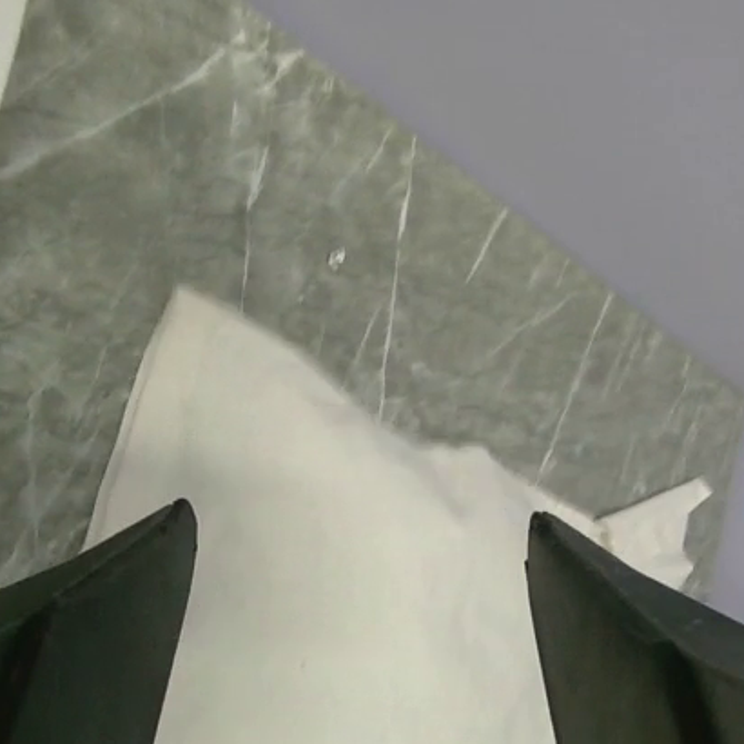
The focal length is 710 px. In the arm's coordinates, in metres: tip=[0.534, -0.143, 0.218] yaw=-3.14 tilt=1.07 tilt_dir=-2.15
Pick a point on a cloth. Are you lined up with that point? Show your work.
Cloth: pixel (356, 721)
Where the gripper would land if it went straight down: (35, 460)
Offset right in the picture ≈ 0.183 m
Offset up in the picture ≈ -0.168 m
Picture right, in the arm's axes = (cos(yaw), sin(yaw)) = (cos(-3.14), sin(-3.14)) = (-1.000, -0.002)
Picture up, in the arm's axes = (-sin(yaw), cos(yaw)) = (0.002, -1.000)
Move = offset right × picture right + offset up × picture up = 0.183 × (-1.000, -0.002) + (-0.168) × (0.002, -1.000) = (-0.183, 0.168) m
Goal = tip + move = (0.534, -0.143) + (-0.183, 0.168) = (0.351, 0.025) m
Length of the move = √((-0.183)² + 0.168²) = 0.248 m
Lined up (within 0.02 m)? 0.248 ≥ 0.02, so no
